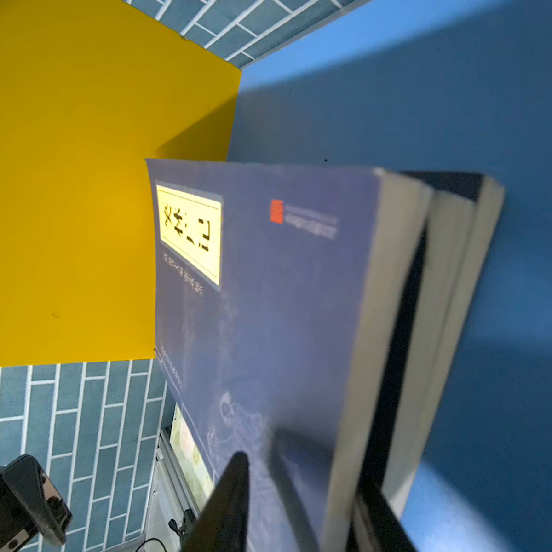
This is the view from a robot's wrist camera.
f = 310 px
Q1. Suppose a radar at the camera lens pinged once. Would the echo off the yellow title label at <188, 213> arrive before the echo off the book at <317, 267>?
A1. no

Q2. A robot ignoring depth compares the image sizes of the yellow title label at <188, 213> and the book at <317, 267>. Would it overestimate or underestimate the true size of the book at <317, 267> relative to the yellow title label at <188, 213>?
A2. overestimate

Q3. On the horizontal interval spanning the centers of the yellow title label at <188, 213> and the book at <317, 267>, which end, left or right, is the yellow title label at <188, 213> at?
A3. left

Q4. Tap the yellow title label at <188, 213> on its left side, camera view. Does the yellow title label at <188, 213> end up closer or farther, relative to the book at <317, 267>?
A4. closer

